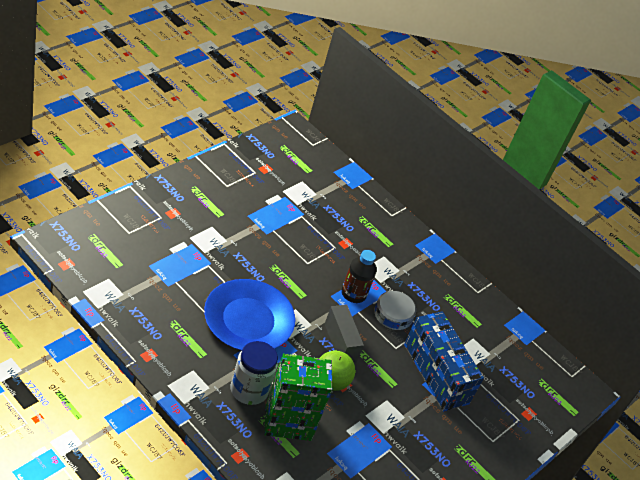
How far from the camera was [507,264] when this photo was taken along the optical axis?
2.46 metres

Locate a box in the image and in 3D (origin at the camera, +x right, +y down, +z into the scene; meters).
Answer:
[443, 361], at (0.242, 0.238, 2.097)

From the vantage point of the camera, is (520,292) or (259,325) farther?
(520,292)

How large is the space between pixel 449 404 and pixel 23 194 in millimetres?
1818

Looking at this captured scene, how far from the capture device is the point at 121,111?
3.77m

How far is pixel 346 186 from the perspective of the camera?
2514mm

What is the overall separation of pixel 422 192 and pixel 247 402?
0.79 m

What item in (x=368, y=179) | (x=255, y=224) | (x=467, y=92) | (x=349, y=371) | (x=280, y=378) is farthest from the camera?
(x=467, y=92)

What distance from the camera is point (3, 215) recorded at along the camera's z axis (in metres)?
3.32

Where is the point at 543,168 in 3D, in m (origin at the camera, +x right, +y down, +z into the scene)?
(0.818, -0.262, 3.919)

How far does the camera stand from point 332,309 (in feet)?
7.12

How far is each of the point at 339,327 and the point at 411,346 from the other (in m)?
0.17

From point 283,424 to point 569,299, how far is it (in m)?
0.76

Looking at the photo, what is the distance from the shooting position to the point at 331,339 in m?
2.19

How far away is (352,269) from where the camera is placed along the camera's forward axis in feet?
7.28

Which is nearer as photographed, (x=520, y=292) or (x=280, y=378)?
(x=280, y=378)

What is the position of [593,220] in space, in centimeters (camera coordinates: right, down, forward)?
(100.5, -7.2, 393.4)

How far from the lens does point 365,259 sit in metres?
2.20

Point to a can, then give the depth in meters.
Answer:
(395, 310), 2.238 meters
